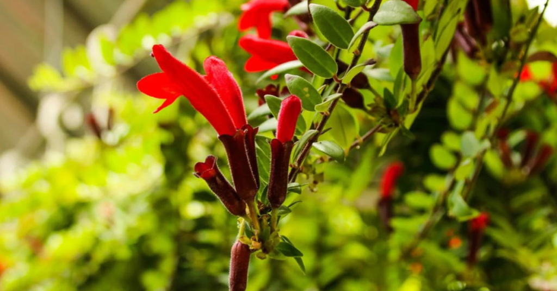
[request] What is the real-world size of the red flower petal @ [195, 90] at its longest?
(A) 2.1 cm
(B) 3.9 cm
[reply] B
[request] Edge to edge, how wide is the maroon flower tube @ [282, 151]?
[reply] 0.7 cm
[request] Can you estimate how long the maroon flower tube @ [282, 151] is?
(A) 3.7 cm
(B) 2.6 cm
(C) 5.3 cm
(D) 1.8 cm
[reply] A
